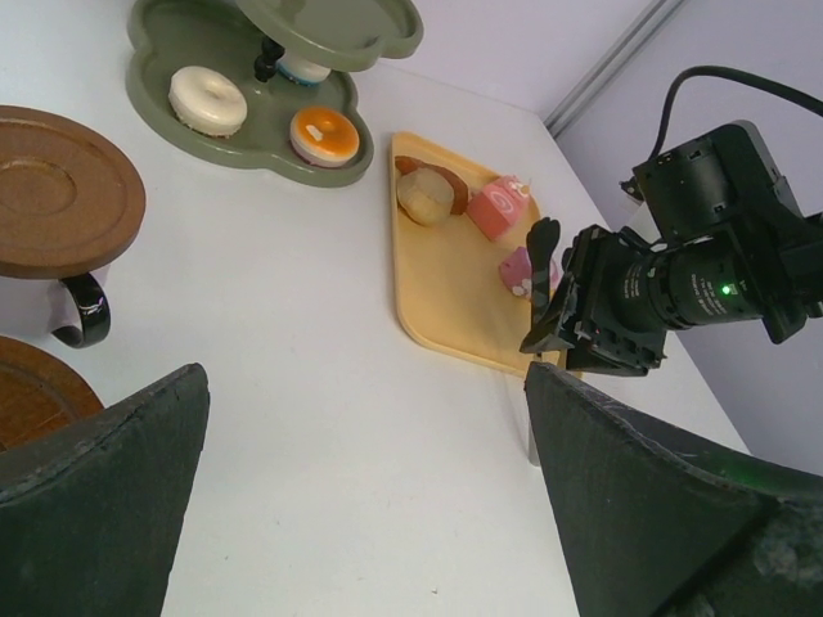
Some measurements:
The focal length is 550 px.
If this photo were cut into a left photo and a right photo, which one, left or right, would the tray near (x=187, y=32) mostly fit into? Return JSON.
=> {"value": "left"}
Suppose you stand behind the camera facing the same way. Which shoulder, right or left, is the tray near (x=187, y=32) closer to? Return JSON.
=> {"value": "left"}
